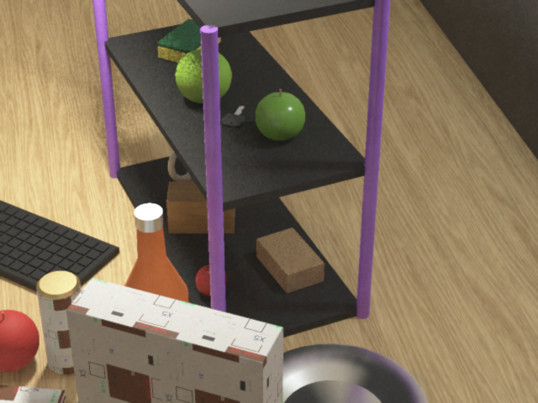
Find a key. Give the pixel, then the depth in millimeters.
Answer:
(234, 119), 1510 millimeters

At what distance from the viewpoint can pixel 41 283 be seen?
1.41 meters

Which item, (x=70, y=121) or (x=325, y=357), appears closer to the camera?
(x=325, y=357)

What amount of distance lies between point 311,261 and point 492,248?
285mm

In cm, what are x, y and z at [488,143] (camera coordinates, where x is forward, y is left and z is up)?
(191.9, -36.4, 9.7)

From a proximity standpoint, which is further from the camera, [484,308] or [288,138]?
[484,308]

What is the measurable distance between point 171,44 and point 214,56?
40.6 centimetres

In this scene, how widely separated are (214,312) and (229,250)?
52.7cm

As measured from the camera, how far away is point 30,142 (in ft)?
6.30

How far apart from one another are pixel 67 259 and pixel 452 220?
57.3 centimetres

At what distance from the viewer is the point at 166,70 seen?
5.326 feet

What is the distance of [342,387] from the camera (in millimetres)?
1450

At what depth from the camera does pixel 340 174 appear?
141.4 cm

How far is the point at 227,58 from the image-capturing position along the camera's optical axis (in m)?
1.65

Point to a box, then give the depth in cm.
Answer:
[290, 260], 159.1 cm

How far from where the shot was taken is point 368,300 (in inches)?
60.87

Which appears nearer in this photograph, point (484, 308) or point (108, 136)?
point (484, 308)

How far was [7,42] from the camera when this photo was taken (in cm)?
220.9

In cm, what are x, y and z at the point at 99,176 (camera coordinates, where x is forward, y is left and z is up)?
(183.9, 26.9, 3.9)
